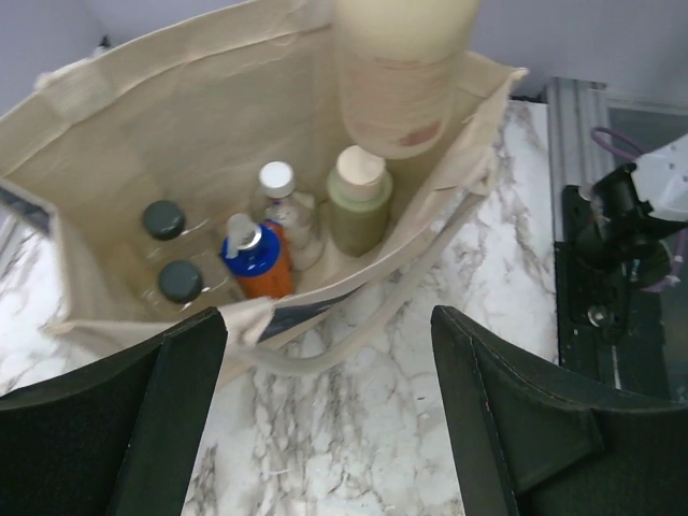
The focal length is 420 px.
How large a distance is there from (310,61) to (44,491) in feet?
1.188

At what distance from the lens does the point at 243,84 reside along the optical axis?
353 millimetres

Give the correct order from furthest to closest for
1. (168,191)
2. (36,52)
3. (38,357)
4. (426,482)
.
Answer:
(36,52) → (38,357) → (426,482) → (168,191)

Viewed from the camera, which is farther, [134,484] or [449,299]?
[449,299]

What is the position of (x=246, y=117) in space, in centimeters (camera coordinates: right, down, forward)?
(-9.4, -13.5, 39.0)

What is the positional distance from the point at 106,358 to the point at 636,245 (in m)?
0.490

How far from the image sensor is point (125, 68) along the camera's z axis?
288 mm

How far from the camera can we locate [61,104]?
10.66 inches

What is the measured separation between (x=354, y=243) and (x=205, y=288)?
0.206 m

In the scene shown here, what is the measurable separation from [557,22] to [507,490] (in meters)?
0.687

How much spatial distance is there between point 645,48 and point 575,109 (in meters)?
0.112

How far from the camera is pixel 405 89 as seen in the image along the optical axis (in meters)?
0.243

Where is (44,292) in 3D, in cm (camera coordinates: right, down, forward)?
(-38.3, 3.7, 52.7)

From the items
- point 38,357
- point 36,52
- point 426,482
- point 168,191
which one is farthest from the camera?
point 36,52

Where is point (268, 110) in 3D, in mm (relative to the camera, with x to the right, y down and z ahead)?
(-75, -144, 393)

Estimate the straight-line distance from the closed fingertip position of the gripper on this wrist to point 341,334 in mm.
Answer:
367

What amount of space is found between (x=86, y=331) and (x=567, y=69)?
72.7cm

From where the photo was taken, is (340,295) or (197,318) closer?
(197,318)

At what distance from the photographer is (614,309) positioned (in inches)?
20.08

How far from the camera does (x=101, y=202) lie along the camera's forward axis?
1.138 feet

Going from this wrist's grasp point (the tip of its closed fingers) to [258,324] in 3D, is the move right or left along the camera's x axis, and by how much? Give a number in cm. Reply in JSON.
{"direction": "left", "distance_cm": 4.0}

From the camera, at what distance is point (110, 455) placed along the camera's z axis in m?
0.077

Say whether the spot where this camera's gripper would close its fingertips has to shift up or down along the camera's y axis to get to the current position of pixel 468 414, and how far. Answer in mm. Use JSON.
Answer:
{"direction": "down", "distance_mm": 20}

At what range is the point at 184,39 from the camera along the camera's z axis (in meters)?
0.298

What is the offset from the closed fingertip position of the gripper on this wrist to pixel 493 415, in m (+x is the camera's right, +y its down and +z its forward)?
(0.038, 0.014, -0.060)

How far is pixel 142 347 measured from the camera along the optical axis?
0.339 feet

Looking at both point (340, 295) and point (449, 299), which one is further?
point (449, 299)
